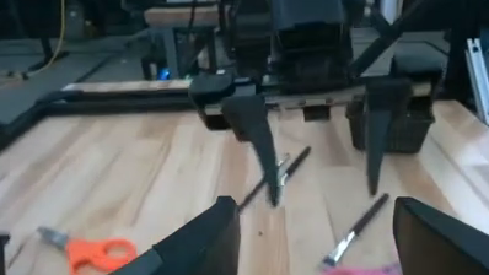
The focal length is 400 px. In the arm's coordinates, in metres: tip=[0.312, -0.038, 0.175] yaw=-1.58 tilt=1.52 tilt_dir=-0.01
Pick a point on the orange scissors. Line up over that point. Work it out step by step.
Orange scissors: pixel (86, 253)
Spot straight below the gripper: below the picture
Offset right in the picture ≈ -0.201 m
Offset up in the picture ≈ 0.203 m
Picture right, in the arm's axes = (cos(yaw), sin(yaw)) = (cos(-1.58), sin(-1.58)) = (-0.009, -1.000)
Picture up, in the arm's axes = (-sin(yaw), cos(yaw)) = (1.000, -0.009)
Move = offset right × picture right + offset up × picture up = -0.201 × (-0.009, -1.000) + 0.203 × (1.000, -0.009) = (0.205, 0.199) m
Goal = tip + move = (0.312, -0.038) + (0.205, 0.199) = (0.517, 0.161) m
Distance to move = √(0.205² + 0.199²) = 0.286 m
Lined up before the move (within 0.02 m)? 0.286 ≥ 0.02, so no
